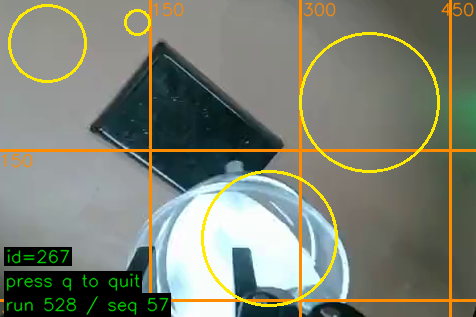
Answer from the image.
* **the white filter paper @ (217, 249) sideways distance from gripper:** 0.9 cm right
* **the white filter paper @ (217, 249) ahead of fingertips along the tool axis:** 1.9 cm
